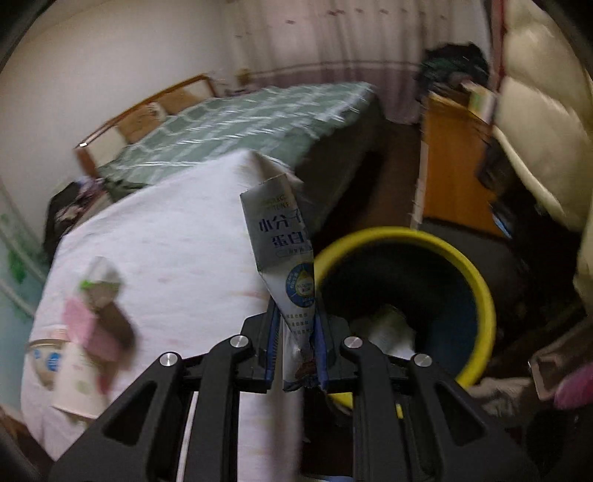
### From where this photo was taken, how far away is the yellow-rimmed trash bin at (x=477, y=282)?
216 mm

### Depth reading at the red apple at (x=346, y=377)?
Not in view

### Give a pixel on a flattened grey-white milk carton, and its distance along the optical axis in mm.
(x=284, y=241), 91 mm

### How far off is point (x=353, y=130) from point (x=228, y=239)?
1255 mm

